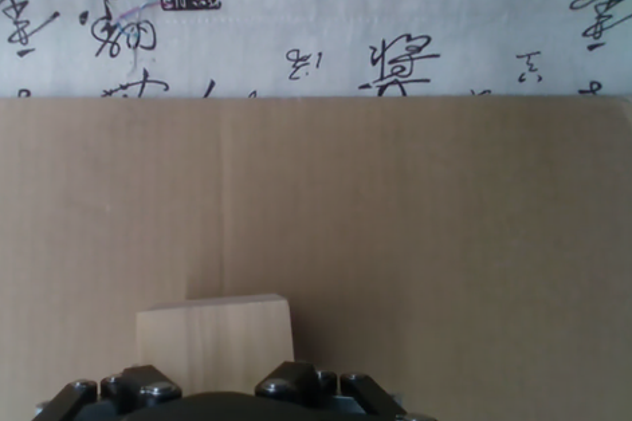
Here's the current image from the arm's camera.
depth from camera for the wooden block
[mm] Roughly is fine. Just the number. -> 190
